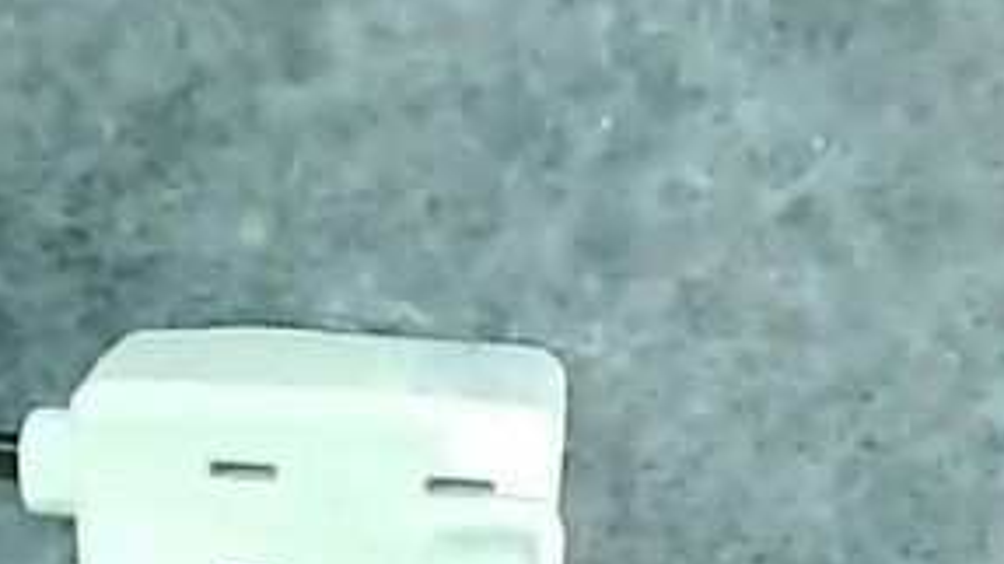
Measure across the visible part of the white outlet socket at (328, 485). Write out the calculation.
True size ≈ 5.6 cm
Endpoints: (19, 485), (561, 485)
Apparent size = 561 - 19 = 542 px
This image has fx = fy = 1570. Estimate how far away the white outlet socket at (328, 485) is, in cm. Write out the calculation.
Distance from the camera = focal length * true size / apparent size = 1570 * 5.6 / 542 = 16.2 cm
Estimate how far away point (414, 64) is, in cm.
15.4
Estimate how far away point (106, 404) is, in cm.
15.2
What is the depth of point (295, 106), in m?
0.156
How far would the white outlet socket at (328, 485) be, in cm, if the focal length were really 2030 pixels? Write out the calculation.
Distance from the camera = focal length * true size / apparent size = 2030 * 5.6 / 542 = 21.0 cm
